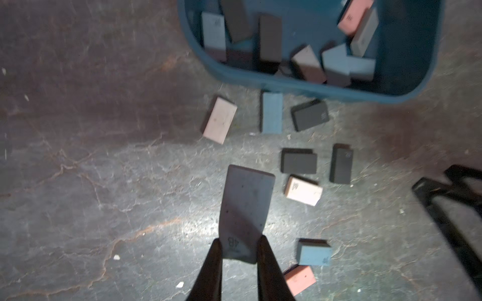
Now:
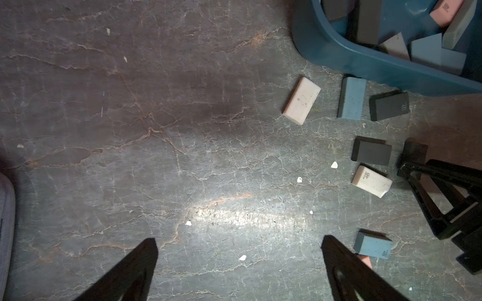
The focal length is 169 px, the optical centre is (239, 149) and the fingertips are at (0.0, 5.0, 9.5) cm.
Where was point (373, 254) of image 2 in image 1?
[314, 263]
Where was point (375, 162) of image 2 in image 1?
[304, 171]
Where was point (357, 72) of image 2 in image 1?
[270, 87]
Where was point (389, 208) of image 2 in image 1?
[326, 214]
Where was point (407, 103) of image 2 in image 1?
[326, 112]
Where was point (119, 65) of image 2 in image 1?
[20, 104]
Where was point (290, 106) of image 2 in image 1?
[208, 128]
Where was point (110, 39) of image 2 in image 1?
[6, 79]
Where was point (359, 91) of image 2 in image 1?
[276, 105]
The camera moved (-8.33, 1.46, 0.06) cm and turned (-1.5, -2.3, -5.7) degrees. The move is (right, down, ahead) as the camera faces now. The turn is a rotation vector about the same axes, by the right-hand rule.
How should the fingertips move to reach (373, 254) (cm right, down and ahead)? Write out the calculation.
Match in image 1: (314, 263)
Lens distortion: small
Corrected for the turn = (314, 263) rotated by (1.5, 2.3, 5.7) degrees = (309, 266)
Parallax in x = 309 - 373 = -64 px
Pixels from centre = 309 - 239 = 70 px
Depth = (focal length * move right - pixels from centre * move ahead) / parallax = (169 * (-8.33) - 70 * 0.06) / (-64) = (-1407.77 - 4.2) / (-64) = -1411.97 / (-64) = 22.1 cm
Right of the camera ≈ 17.7 cm
Down from the camera ≈ 12.9 cm
Offset = (right, down, depth) - fingertips = (17.7, 12.9, 22.1) - (0.0, 5.0, 9.5) = (17.7, 7.9, 12.6) cm
Between the fingers? no
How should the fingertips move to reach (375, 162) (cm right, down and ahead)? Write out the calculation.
Match in image 1: (304, 171)
Lens distortion: small
Corrected for the turn = (304, 171) rotated by (1.5, 2.3, 5.7) degrees = (309, 174)
Parallax in x = 309 - 375 = -66 px
Pixels from centre = 309 - 239 = 70 px
Depth = (focal length * move right - pixels from centre * move ahead) / parallax = (169 * (-8.33) - 70 * 0.06) / (-66) = (-1407.77 - 4.2) / (-66) = -1411.97 / (-66) = 21.4 cm
Right of the camera ≈ 17.3 cm
Down from the camera ≈ 1.5 cm
Offset = (right, down, depth) - fingertips = (17.3, 1.5, 21.4) - (0.0, 5.0, 9.5) = (17.3, -3.5, 11.9) cm
Between the fingers? no
